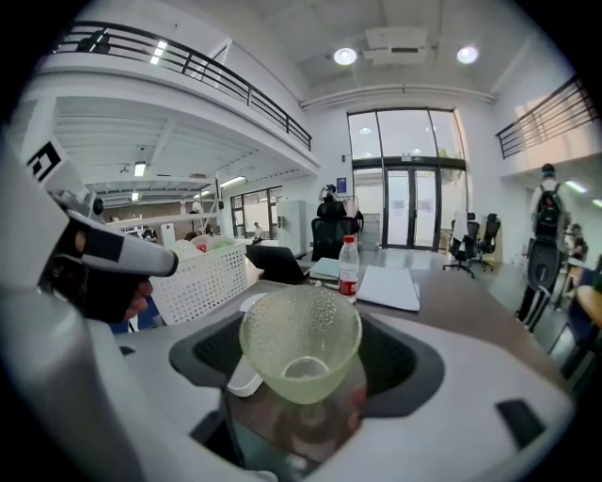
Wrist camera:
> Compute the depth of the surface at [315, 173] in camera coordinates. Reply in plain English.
3.82 meters or so.
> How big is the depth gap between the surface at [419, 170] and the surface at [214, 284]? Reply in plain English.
2.49 meters, approximately.
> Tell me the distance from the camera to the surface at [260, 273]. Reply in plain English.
I'd say 0.73 meters.
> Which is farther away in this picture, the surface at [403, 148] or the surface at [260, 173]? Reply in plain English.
Looks like the surface at [260, 173].
